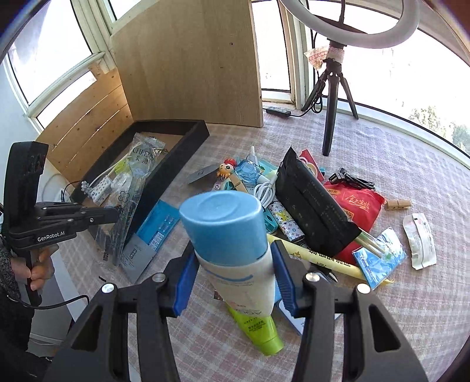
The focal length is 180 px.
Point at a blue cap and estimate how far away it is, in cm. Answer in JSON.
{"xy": [224, 223], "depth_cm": 8.1}
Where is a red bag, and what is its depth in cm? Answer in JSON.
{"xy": [361, 204], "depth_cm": 20.1}
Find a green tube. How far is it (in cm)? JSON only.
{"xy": [260, 331], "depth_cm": 16.6}
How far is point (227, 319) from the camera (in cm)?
20.0
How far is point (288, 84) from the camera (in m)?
0.429
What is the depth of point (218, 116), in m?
0.437
